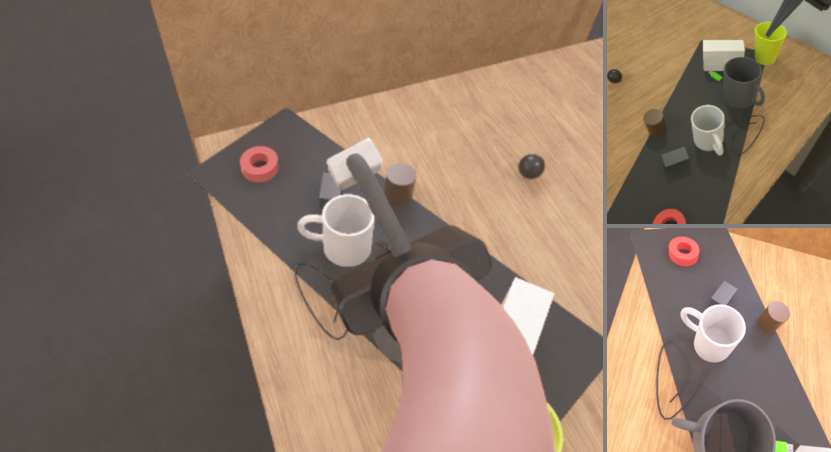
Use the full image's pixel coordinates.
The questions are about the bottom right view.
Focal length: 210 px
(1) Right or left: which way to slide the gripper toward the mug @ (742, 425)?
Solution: Right.
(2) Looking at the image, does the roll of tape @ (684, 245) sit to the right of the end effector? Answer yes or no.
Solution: No.
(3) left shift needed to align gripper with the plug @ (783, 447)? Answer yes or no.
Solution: No.
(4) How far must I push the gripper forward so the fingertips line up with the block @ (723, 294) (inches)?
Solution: ~11.9 inches.
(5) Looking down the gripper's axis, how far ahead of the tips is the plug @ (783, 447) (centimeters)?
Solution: ~14.8 centimeters.
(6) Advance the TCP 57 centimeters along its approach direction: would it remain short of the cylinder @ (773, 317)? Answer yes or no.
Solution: No.
